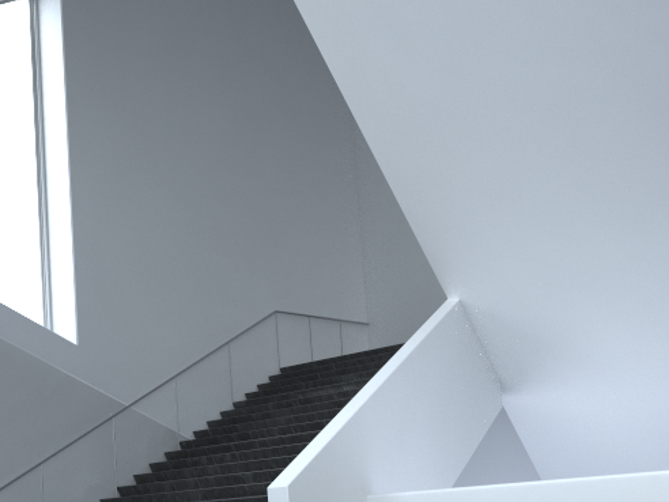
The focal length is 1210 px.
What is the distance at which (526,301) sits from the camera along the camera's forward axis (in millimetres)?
15999

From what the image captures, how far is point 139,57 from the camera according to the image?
2136 cm

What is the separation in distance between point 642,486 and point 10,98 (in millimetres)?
12731

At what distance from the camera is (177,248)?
21.3 metres

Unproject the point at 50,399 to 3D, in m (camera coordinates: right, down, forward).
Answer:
(-4.14, 2.20, 18.28)

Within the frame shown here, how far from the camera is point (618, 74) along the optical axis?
38.1ft

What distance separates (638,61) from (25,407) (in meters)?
10.6

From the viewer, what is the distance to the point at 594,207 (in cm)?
1348

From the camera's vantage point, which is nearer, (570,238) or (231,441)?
(570,238)

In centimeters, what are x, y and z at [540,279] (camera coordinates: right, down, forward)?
(265, 36, 1536)

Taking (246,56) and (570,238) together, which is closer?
(570,238)

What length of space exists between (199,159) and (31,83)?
3.42 metres

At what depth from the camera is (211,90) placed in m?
22.9

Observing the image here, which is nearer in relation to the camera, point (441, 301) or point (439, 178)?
point (439, 178)

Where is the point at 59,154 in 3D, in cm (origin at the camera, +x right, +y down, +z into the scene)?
(-426, -149, 1961)

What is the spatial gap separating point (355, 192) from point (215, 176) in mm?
4898

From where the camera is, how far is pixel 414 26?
1294 cm

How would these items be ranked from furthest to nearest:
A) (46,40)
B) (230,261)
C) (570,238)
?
(230,261) > (46,40) > (570,238)

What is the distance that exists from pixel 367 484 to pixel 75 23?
10.3m

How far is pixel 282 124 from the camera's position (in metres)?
24.7

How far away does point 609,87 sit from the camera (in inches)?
466

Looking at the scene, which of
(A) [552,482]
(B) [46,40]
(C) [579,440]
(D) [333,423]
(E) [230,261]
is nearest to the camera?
(A) [552,482]

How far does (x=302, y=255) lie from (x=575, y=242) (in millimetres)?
10857
